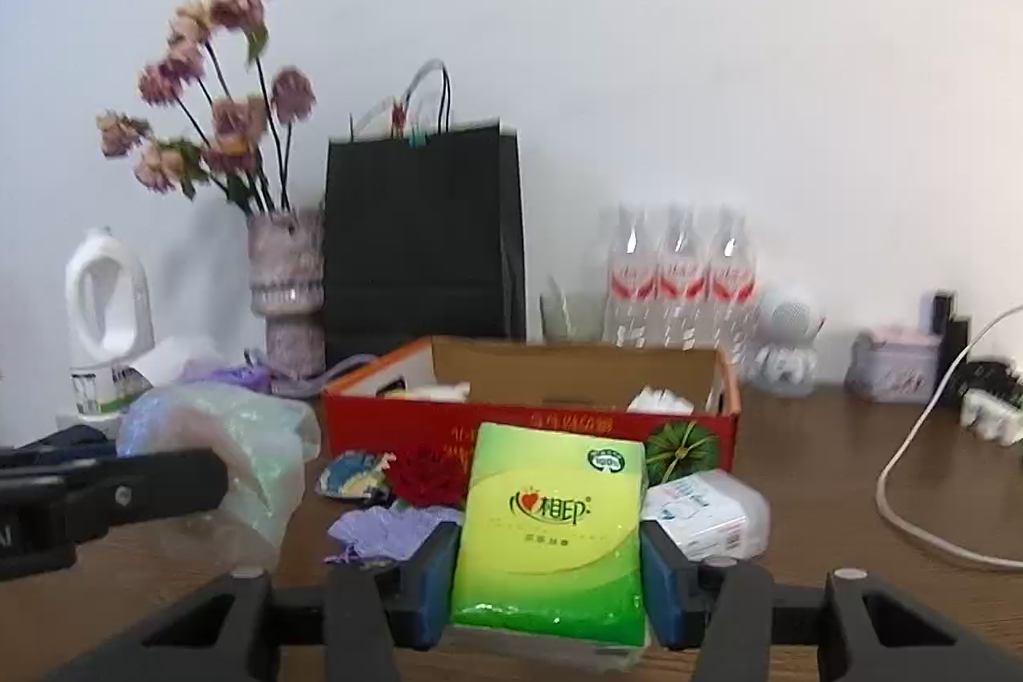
> Not the length, the width: how wide is the green tissue pack (metres)?
0.039 m.
> Which object, the green tissue pack or the flower vase, has more distance to the camera?
The flower vase.
> What depth would a depth sensor at the camera report for the black paper bag (metres)?
0.707 m.
> Give the 3D distance separating the green tissue pack at (548,556) and the flower vase at (285,243). In metres, please.
0.754 m.
